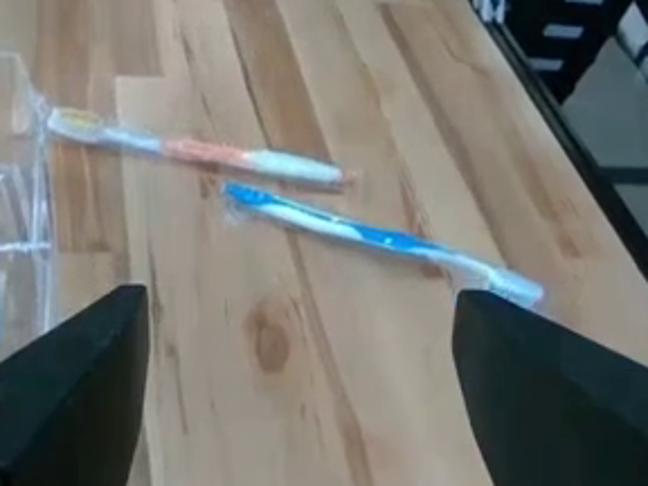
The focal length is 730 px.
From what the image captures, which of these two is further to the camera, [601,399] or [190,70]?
[190,70]

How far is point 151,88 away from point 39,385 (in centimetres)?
41.2

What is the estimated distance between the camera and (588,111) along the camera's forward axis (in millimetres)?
2247

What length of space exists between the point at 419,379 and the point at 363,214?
0.109m

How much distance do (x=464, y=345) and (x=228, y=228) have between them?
1.003 feet

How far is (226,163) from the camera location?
433 millimetres

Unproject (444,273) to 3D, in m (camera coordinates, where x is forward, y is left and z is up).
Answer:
(0.430, -0.067, -0.017)

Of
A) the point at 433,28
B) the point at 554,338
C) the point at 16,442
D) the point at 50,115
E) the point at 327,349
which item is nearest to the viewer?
the point at 16,442

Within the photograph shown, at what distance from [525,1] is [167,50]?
42.2cm

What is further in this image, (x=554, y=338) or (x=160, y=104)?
(x=160, y=104)

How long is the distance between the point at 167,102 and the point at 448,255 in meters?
0.198

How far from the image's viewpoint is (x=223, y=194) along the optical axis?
41.9 cm

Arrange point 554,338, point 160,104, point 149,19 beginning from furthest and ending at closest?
1. point 149,19
2. point 160,104
3. point 554,338

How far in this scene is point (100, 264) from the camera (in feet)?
1.190

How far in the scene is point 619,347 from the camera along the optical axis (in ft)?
1.419

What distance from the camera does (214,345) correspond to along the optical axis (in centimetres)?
35.3

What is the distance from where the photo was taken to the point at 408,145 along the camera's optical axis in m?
0.496

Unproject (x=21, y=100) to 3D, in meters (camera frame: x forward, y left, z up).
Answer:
(0.419, 0.183, 0.086)

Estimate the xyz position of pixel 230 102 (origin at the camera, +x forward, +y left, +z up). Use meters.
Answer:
(0.473, 0.062, 0.093)

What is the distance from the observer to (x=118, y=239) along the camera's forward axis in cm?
37.6

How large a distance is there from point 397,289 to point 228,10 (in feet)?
0.865

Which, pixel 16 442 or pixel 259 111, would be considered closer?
pixel 16 442

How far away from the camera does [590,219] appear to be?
0.500 meters
